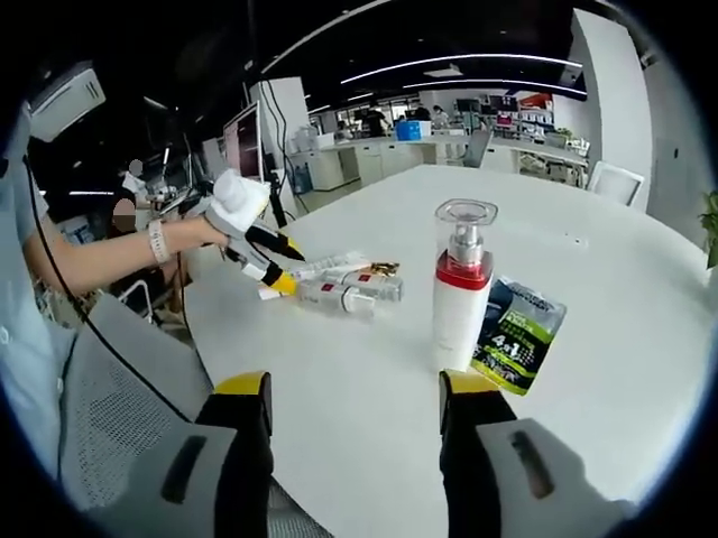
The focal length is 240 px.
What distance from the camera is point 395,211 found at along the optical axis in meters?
0.592

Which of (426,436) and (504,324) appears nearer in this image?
(426,436)

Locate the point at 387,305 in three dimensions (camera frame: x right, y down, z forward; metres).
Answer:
(0.042, 0.049, 0.314)

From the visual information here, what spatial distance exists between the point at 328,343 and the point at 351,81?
580.8cm

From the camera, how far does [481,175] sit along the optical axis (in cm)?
80.4

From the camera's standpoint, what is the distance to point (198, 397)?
0.218 metres

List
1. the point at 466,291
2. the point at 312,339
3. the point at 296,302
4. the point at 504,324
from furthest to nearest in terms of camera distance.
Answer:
the point at 296,302, the point at 312,339, the point at 504,324, the point at 466,291

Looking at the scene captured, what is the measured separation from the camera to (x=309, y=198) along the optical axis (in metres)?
3.574

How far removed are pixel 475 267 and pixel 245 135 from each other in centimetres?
70.9

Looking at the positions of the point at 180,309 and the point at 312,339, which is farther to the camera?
the point at 180,309

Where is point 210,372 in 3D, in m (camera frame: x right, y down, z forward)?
(-0.199, 0.142, 0.255)

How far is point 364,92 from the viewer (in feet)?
14.303

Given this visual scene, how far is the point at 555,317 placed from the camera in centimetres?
21.7

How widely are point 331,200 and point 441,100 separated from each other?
388.9 centimetres

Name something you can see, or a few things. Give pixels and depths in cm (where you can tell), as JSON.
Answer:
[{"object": "pale wristband", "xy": [157, 241], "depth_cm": 23.3}, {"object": "upright pump bottle", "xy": [461, 294], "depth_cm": 14.6}, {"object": "light blue sleeve", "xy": [19, 185]}]

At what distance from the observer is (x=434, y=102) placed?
429.1 centimetres

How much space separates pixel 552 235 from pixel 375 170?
2.842 meters

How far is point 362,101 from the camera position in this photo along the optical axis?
4.506 meters
